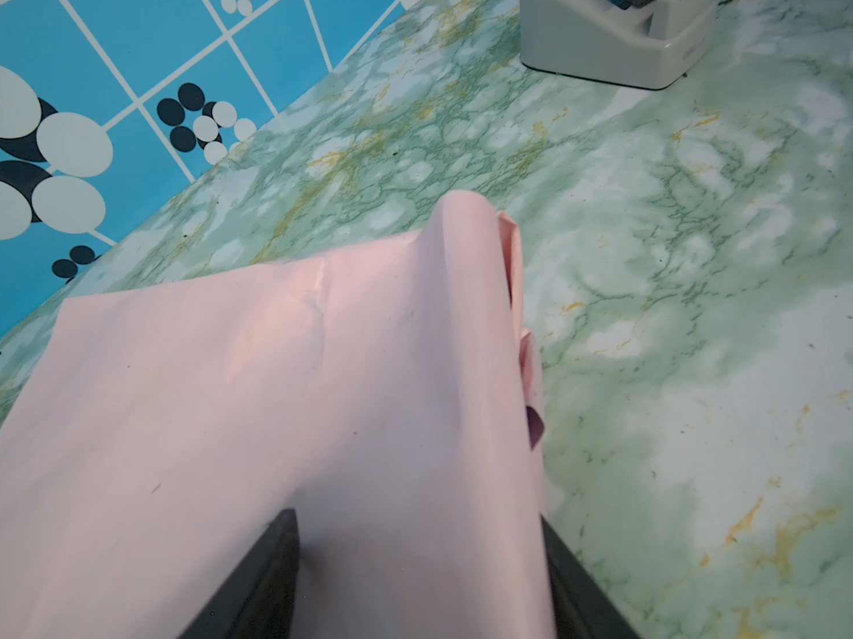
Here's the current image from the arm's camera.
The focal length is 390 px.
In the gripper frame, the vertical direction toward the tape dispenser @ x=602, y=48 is up.
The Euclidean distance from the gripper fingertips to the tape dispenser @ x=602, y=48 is 284 mm.
